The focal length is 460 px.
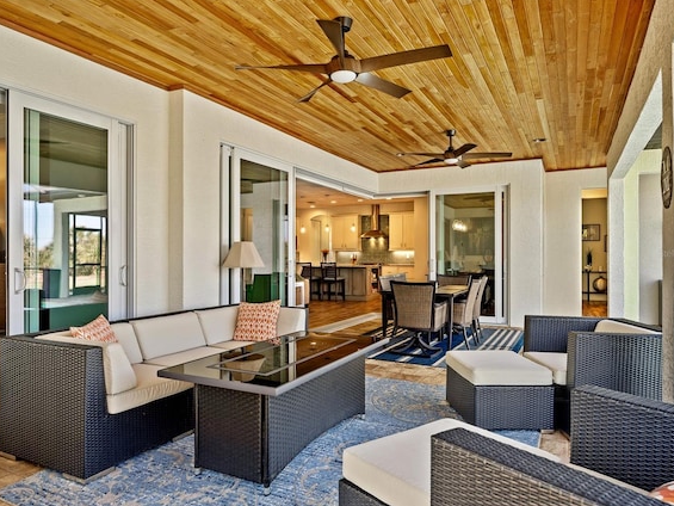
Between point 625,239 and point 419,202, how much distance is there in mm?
4748

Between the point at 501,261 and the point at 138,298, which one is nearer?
the point at 138,298

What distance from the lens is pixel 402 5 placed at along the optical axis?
305 centimetres

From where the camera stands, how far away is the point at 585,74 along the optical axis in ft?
14.1

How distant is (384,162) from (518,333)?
3587mm

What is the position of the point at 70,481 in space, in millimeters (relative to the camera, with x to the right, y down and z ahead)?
(-1398, 1199, 2380)

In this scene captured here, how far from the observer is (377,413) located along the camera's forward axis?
3516 millimetres

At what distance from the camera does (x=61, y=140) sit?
3.76 m

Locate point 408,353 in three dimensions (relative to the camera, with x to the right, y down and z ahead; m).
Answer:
(0.86, 1.22, 5.62)

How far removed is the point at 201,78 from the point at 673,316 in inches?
157

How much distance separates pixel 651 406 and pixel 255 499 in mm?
1733

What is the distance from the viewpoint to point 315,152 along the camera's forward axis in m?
6.94

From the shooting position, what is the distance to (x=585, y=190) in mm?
9007

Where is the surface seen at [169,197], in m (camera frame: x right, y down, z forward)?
(-1.67, -0.55, 4.57)

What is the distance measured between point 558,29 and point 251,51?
91.2 inches

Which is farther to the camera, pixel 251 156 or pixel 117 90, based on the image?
pixel 251 156

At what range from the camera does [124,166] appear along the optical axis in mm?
4271

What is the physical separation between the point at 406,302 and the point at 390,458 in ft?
12.5

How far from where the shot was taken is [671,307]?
7.74 ft

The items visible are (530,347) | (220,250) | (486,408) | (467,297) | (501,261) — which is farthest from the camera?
(501,261)

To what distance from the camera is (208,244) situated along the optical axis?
4.78 m

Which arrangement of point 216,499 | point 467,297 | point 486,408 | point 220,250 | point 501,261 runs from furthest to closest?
point 501,261 → point 467,297 → point 220,250 → point 486,408 → point 216,499

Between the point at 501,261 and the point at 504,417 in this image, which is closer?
the point at 504,417
